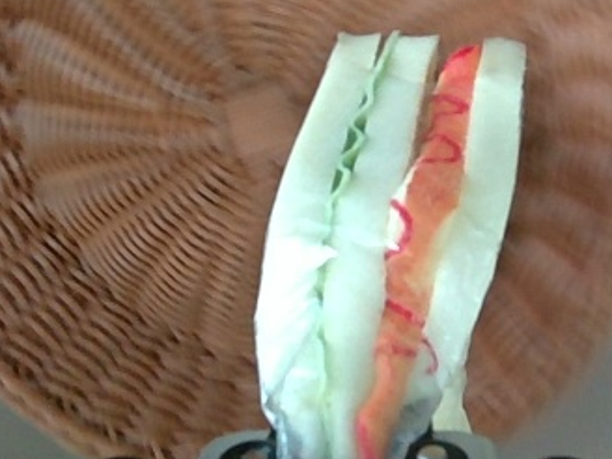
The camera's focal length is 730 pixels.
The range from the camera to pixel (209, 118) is 12.0 inches.
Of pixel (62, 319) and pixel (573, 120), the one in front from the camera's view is pixel (573, 120).
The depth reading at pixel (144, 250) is 12.8 inches.
